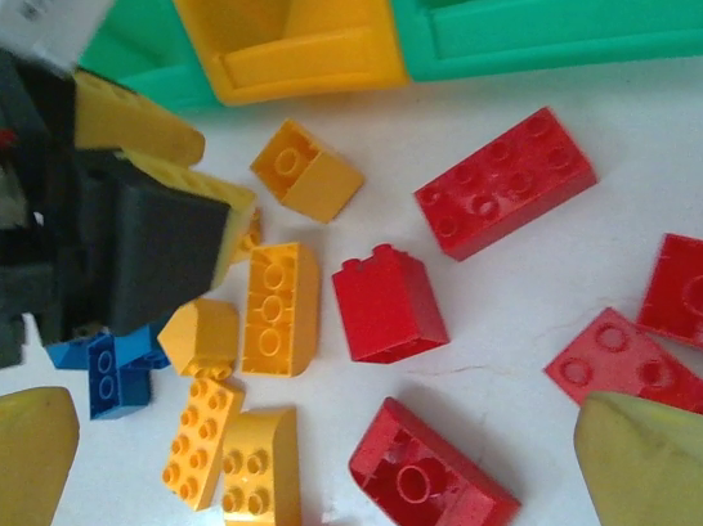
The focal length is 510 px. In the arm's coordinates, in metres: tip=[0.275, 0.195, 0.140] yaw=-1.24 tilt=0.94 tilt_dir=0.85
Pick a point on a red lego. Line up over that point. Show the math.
Red lego: at (532, 169)
Going straight down, the gripper lands at: (510, 406)
Gap right in the picture ~ 0.023 m
Gap up in the picture ~ 0.086 m
Picture right, in the arm's axes = (cos(yaw), sin(yaw)) = (cos(-1.24), sin(-1.24)) = (0.325, -0.946)
Picture up, in the arm's axes = (-sin(yaw), cos(yaw)) = (0.946, 0.325)
Move = gap right * picture right + gap up * picture up = 0.023 * (0.325, -0.946) + 0.086 * (0.946, 0.325) = (0.089, 0.006) m
New position = tip + move = (0.275, 0.195) + (0.089, 0.006) = (0.364, 0.201) m
Length of the move = sqrt(0.089**2 + 0.006**2) = 0.089 m
Lined up before moving (within 0.02 m)? 0.089 >= 0.02, so no
